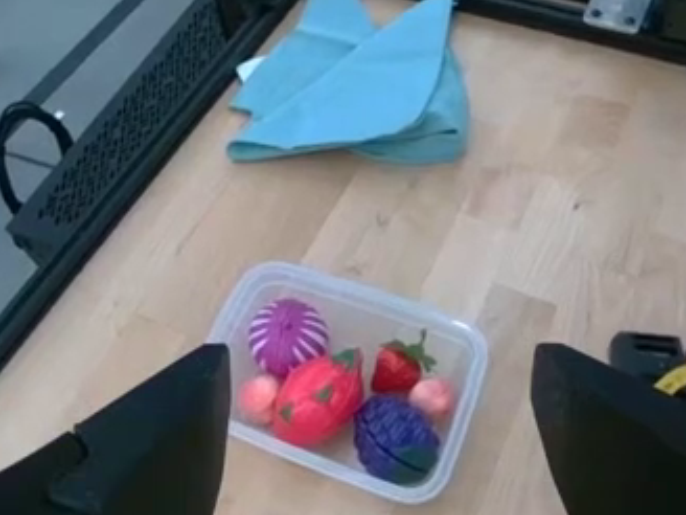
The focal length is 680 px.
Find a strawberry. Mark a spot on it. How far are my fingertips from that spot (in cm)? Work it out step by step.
Where the fingertips would meet: at (388, 379), depth ≈ 11.0 cm
Strawberry: at (400, 361), depth ≈ 44.9 cm
Ahead = object depth - fingertip depth = 44.9 - 11.0 = 33.9 cm
Right of the fingertips ≈ 4.0 cm
Down from the fingertips ≈ 4.7 cm
Straight-line distance = √(ahead² + right² + down²) = √(33.9² + 4.0² + 4.7²) = 34.5 cm
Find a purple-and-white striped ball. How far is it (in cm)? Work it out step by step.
Location: (289, 331)
Edge pixels: (254, 355), (318, 315)
Span in the image = √((318 - 254)² + (355 - 315)²) = 75 px
Real span ≈ 5.0 cm
Distance = focal length × real span / span in the image = 680 × 5.0 / 75 = 45.3 cm
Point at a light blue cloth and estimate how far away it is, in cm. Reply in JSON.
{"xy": [354, 86], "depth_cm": 60.2}
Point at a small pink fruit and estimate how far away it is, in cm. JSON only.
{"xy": [258, 392], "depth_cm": 44.6}
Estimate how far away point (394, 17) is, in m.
0.68
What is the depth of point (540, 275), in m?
0.51
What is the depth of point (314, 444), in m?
0.44
